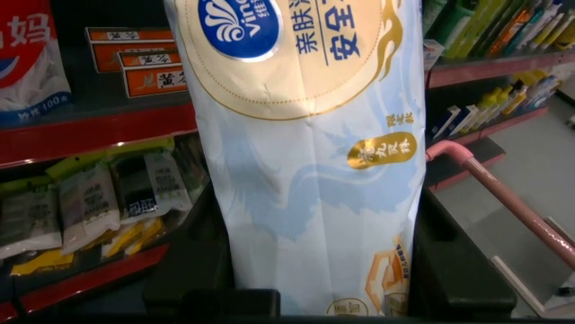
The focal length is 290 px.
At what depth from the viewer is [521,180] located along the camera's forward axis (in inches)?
75.21

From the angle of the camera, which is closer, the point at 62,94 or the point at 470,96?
the point at 62,94

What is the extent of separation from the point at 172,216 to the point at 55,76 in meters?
0.404

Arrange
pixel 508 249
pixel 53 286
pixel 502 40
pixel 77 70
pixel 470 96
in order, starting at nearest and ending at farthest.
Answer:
pixel 77 70
pixel 53 286
pixel 502 40
pixel 470 96
pixel 508 249

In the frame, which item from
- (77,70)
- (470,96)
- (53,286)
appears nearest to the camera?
(77,70)

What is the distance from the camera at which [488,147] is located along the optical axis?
5.566 feet

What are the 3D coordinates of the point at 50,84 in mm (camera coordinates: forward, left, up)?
(310, 243, 84)

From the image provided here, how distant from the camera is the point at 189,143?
0.764 meters

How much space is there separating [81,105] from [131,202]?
333 mm

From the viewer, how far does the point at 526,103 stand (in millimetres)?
1327

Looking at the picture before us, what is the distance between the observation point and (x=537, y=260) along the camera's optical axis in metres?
1.556

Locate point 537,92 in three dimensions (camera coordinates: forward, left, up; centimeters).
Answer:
(129.7, -115.8, 32.2)

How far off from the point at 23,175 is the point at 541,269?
7.228 feet

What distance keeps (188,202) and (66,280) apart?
0.916ft

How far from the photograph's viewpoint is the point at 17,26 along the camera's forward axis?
257 mm

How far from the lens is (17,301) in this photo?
567 mm

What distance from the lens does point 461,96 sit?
1094 mm

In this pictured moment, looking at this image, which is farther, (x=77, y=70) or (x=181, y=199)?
(x=181, y=199)

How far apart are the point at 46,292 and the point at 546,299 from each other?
2033mm

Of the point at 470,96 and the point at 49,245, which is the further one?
the point at 470,96

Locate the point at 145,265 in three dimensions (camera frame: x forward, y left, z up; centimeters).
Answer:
(66.5, 30.6, -22.9)

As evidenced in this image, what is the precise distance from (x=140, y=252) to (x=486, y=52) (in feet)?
3.316

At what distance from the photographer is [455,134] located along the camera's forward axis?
1159 mm
